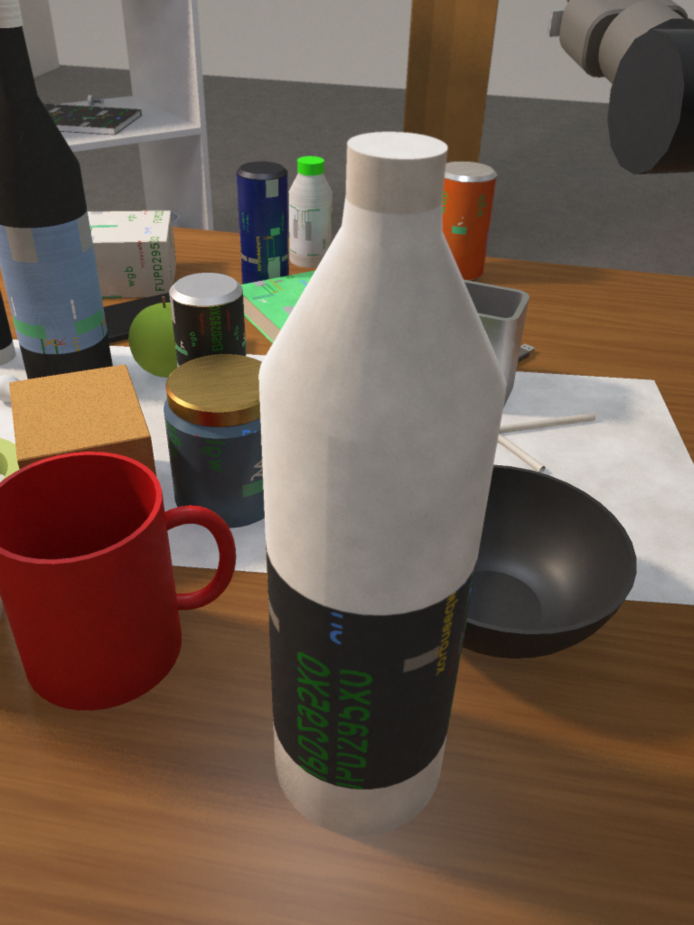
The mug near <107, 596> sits 15.5 inches from the camera.
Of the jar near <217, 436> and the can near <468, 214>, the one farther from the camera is the can.
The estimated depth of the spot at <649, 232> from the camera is 112.0 inches.
